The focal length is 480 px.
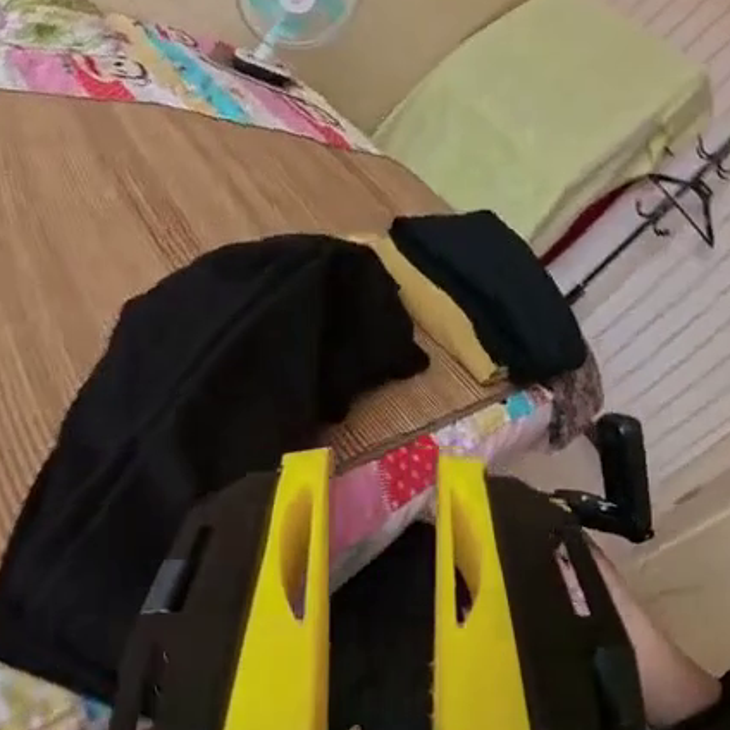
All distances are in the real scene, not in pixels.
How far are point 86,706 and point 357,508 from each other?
258mm

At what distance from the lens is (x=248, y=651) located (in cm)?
6.7

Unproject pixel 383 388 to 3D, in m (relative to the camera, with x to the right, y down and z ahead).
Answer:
(0.020, 0.025, 0.540)

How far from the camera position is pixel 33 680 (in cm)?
17.6

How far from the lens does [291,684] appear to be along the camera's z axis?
62mm

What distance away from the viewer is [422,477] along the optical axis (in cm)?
48.0

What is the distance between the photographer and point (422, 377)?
24.04 inches

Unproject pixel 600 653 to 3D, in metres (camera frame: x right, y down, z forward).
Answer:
(0.038, 0.045, 0.064)

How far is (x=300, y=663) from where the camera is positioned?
6.5 cm

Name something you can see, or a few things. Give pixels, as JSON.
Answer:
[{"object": "black pants", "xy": [195, 433]}]

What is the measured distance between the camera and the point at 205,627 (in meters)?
0.071

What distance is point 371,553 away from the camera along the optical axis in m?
0.399
